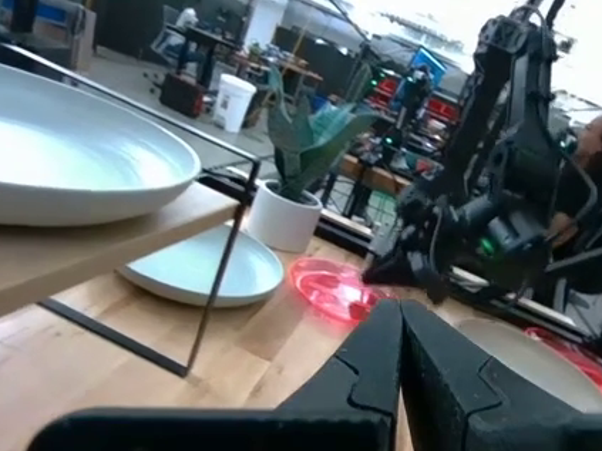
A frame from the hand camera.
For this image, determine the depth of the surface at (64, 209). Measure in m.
About 0.184 m.
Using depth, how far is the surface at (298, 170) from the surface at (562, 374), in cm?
I'd say 44.2 cm.
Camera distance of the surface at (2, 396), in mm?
Looks like 295 mm.
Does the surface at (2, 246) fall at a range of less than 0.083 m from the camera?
No.
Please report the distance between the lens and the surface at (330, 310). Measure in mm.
That's 525 mm.
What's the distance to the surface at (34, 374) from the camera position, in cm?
Depth: 31.7 cm.
